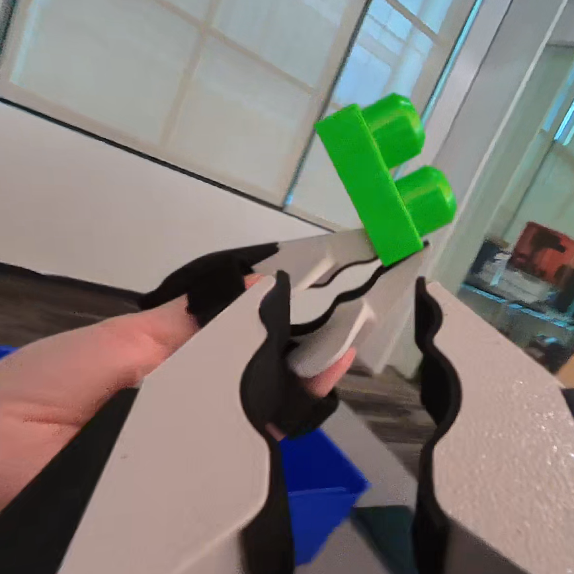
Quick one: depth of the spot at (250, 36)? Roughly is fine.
2.92 metres
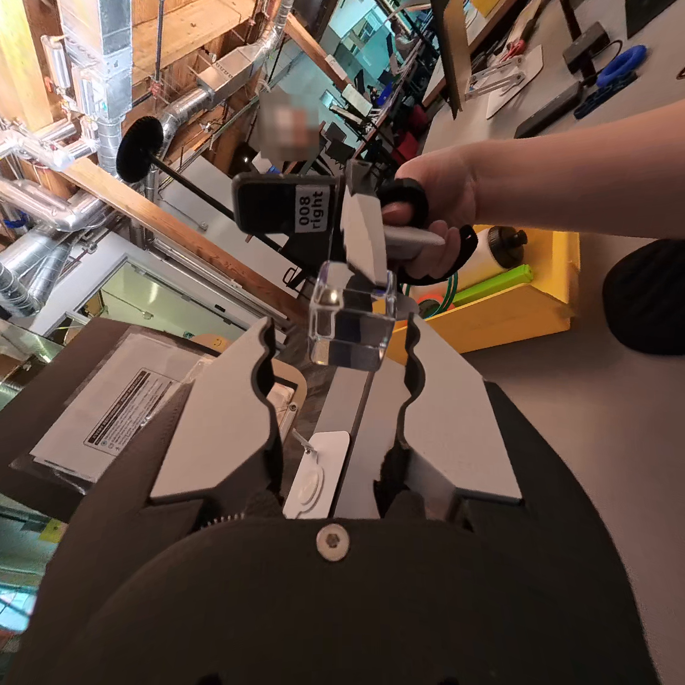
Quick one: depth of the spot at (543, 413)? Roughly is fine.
0.30 metres
